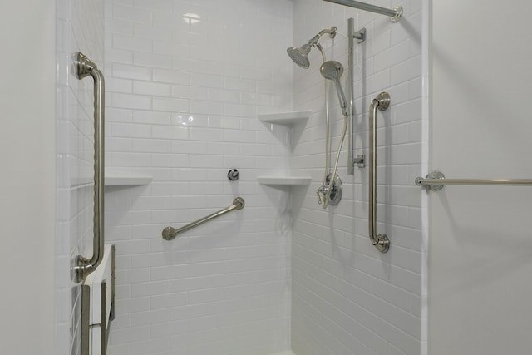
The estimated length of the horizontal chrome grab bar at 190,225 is 1.2 ft.
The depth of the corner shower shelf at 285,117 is 5.4 ft.
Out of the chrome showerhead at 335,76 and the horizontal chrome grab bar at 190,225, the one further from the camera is the horizontal chrome grab bar.
